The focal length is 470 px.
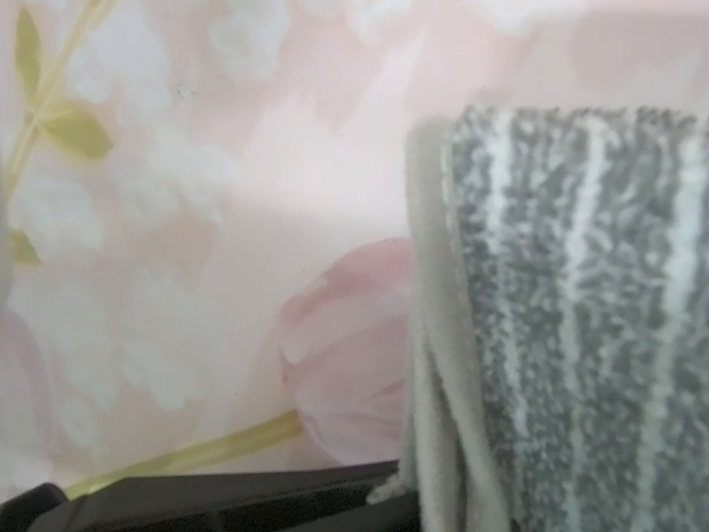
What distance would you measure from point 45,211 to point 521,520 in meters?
0.18

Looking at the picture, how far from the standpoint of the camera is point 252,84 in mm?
145

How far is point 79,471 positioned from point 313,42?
16.4cm

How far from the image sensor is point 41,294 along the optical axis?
195mm

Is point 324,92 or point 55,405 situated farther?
point 55,405

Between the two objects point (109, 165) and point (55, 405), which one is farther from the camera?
point (55, 405)

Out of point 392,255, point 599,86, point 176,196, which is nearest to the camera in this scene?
point 599,86

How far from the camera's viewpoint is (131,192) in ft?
0.56

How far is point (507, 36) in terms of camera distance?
0.355 feet

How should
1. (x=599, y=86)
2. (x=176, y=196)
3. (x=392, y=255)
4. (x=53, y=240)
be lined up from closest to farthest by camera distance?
(x=599, y=86)
(x=392, y=255)
(x=176, y=196)
(x=53, y=240)

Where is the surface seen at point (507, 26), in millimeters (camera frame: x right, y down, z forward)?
(36, -52, 108)

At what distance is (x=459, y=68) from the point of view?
0.375ft

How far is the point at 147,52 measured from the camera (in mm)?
163

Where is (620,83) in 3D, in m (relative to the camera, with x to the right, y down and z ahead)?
(0.059, -0.038, 0.096)

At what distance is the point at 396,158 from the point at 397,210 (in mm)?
12

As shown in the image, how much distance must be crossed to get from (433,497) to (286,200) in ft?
0.28

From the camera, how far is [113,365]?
18.0 cm

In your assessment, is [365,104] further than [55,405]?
No

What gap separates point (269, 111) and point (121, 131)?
5.5cm

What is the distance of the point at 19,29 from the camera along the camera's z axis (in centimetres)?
18.9

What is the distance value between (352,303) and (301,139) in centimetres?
4.4

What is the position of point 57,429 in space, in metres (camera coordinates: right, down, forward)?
(-0.104, 0.057, 0.197)

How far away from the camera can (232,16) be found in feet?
0.48
